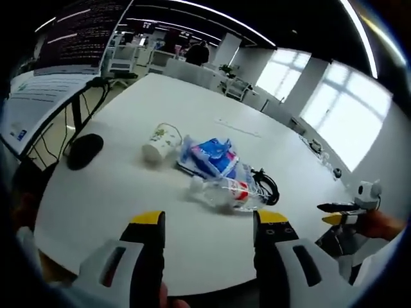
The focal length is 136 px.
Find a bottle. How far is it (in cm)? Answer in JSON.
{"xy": [222, 191], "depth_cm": 24.8}
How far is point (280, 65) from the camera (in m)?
3.116
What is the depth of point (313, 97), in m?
2.099
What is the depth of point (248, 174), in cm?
36.4
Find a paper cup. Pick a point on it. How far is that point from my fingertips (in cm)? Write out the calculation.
Where the fingertips would meet: at (206, 205), depth ≈ 12.4 cm
Paper cup: at (159, 142), depth ≈ 25.8 cm
Forward = object depth - fingertip depth = 25.8 - 12.4 = 13.4 cm
Right of the fingertips ≈ -9.7 cm
Down from the fingertips ≈ -7.1 cm
Total distance = sqrt(forward^2 + right^2 + down^2) = sqrt(13.4^2 + (-9.7)^2 + (-7.1)^2) = 18.0 cm
